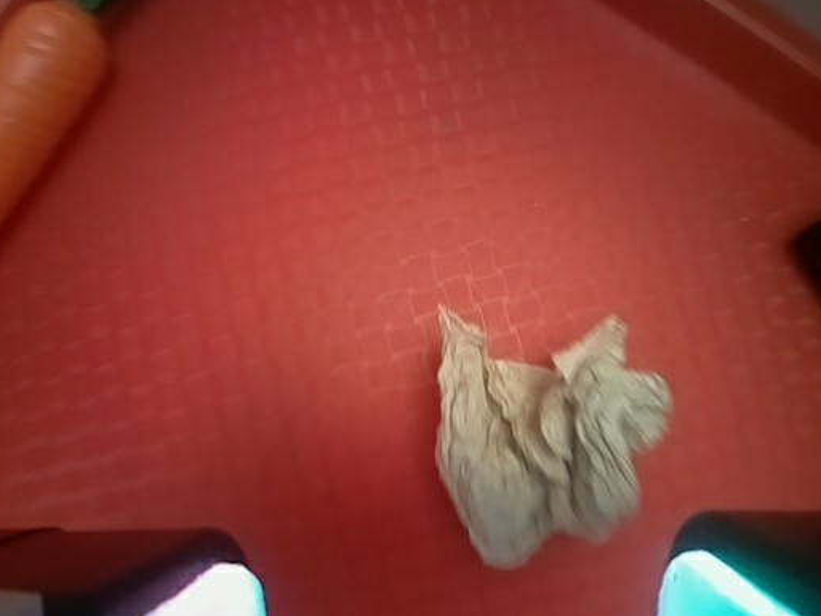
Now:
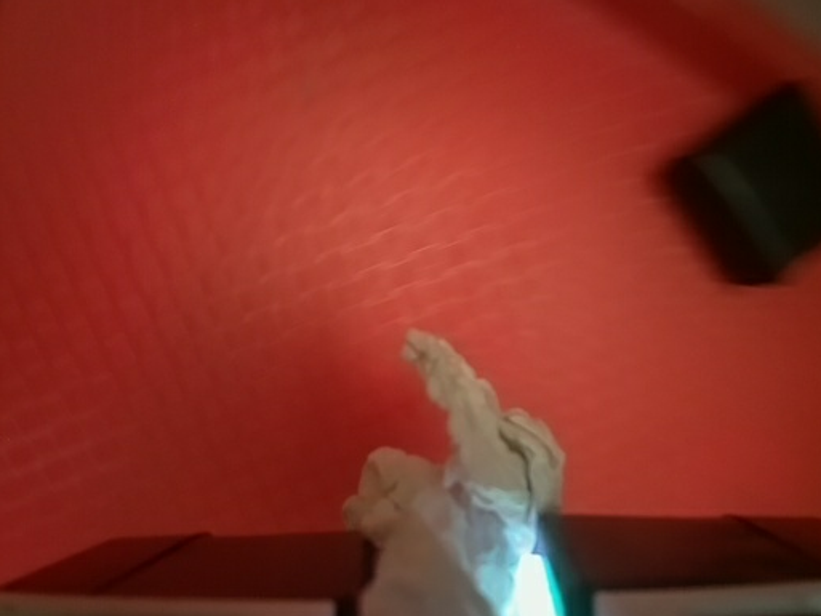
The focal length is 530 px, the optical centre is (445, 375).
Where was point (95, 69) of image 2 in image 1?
[255, 95]
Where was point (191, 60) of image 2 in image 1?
[346, 97]
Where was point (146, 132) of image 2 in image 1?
[294, 156]
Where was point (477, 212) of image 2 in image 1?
[606, 262]
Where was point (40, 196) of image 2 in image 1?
[182, 203]
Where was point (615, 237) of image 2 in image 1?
[745, 301]
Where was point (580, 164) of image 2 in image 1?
[711, 225]
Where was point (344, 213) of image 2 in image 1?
[473, 251]
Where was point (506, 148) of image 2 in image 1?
[638, 203]
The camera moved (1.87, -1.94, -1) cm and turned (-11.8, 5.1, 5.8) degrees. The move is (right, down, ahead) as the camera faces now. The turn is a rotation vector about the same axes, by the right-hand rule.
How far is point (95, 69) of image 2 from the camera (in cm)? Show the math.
Same point in image 1: (255, 95)
Lens distortion: too large to triangulate
Estimated depth ≈ 13.4 cm
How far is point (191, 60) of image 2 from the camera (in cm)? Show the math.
Same point in image 1: (346, 97)
Lens distortion: too large to triangulate
Estimated depth ≈ 13.8 cm
